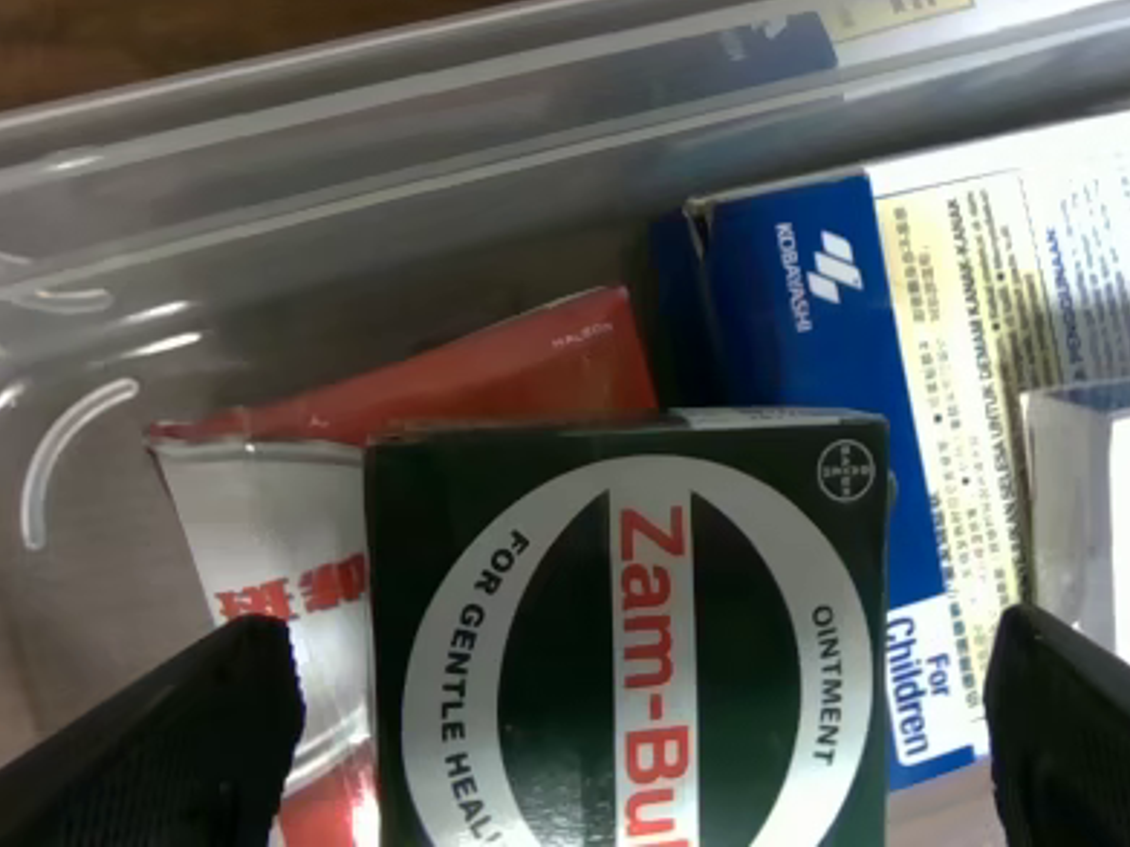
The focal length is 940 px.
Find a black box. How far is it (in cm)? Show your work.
Pixel: (628, 568)
Endpoints: (374, 628), (880, 628)
Span in the image = 880 − 374 = 506 px
Physical span ≈ 6.2 cm
Depth = focal length × physical span ÷ span in the image = 940 × 6.2 ÷ 506 = 11.5 cm
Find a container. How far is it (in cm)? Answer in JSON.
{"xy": [13, 284], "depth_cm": 15.3}
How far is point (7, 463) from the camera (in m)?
0.153
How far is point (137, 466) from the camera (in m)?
0.157
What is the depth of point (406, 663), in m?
0.106
